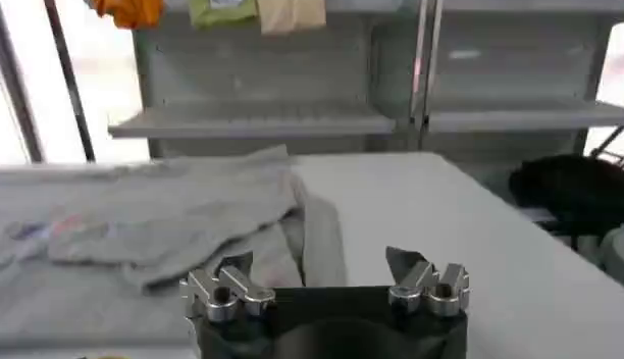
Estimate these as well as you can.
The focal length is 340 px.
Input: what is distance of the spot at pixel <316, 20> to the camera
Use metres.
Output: 0.976 m
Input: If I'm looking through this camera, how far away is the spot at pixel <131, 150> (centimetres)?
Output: 163.7 cm
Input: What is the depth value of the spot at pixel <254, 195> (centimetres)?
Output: 41.9 cm
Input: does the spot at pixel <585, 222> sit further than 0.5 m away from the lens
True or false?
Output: true
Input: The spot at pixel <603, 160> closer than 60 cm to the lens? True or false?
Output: false
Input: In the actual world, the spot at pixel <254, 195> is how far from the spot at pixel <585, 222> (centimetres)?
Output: 117.3 cm
